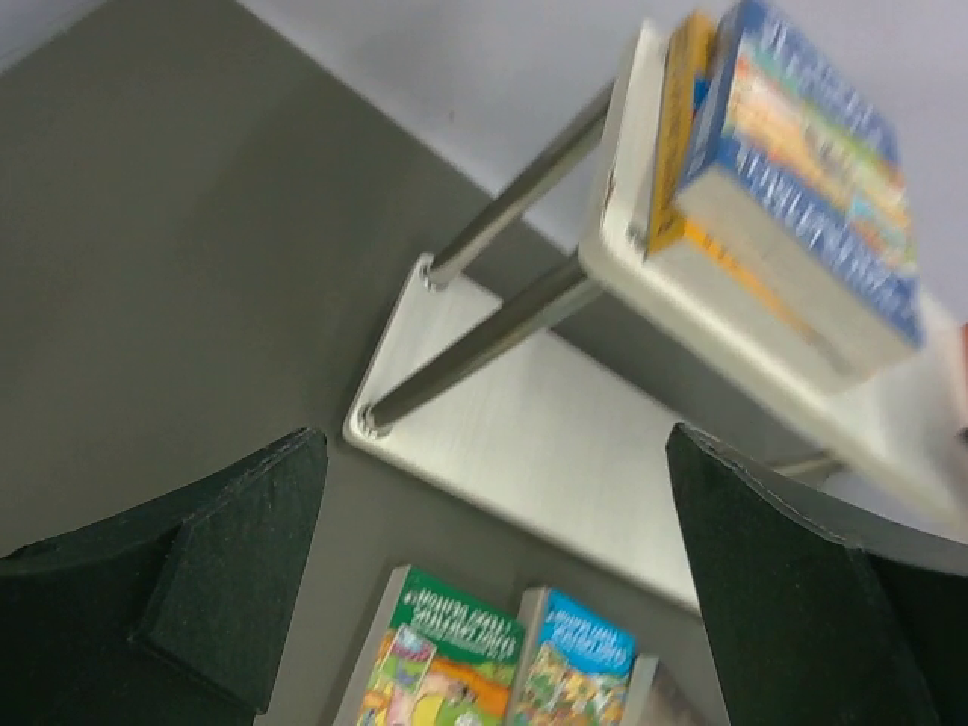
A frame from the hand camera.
Coming at the green book @ (439, 657) from the side opposite the gripper: is that from the right or left in the image?
Left
With y measured upward from the image's bottom edge, which of the green book @ (439, 657) or the slim metal leg @ (580, 136) comes first when sorting by y descending?
The slim metal leg
